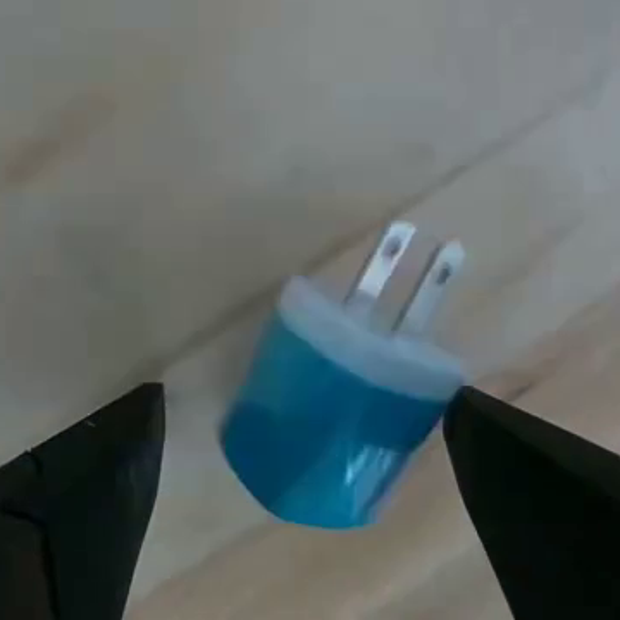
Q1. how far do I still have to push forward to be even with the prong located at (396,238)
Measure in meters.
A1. 0.014

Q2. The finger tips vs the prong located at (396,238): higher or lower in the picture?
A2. lower

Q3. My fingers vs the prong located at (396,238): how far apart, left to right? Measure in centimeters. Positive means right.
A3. 1.8

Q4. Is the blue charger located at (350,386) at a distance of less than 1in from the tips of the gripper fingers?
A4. yep

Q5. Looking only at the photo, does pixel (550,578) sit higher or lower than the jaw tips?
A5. lower

